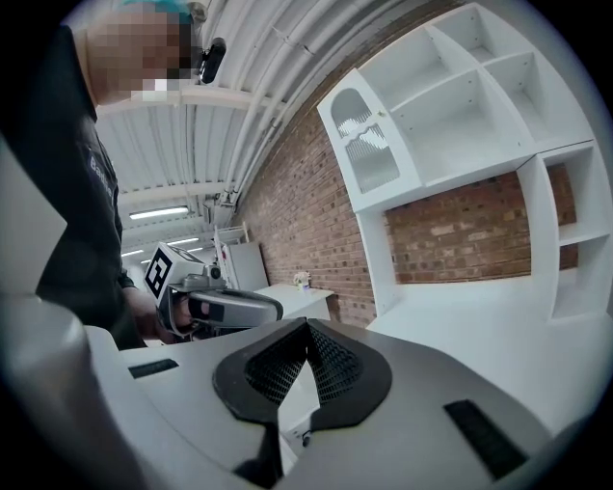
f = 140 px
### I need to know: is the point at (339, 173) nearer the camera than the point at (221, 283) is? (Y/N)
N

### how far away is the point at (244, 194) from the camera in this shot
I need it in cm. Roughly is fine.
277

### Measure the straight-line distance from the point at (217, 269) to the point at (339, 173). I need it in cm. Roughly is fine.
105

